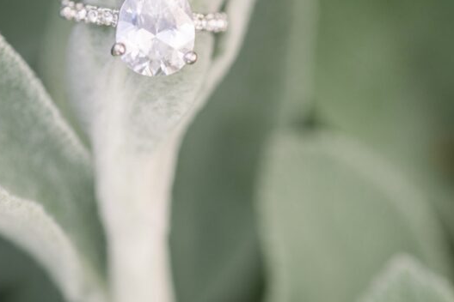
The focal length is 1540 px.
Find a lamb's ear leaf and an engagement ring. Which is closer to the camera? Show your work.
Lamb's ear leaf: pixel (333, 241), depth ≈ 21.9 cm
Engagement ring: pixel (150, 23), depth ≈ 17.0 cm
Compare the depths: 17.0 < 21.9
Closer to the camera: engagement ring
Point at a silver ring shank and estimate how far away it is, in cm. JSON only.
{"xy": [112, 15], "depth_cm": 17.6}
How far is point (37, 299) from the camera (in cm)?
26.1
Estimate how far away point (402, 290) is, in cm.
18.7
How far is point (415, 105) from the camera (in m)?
0.242
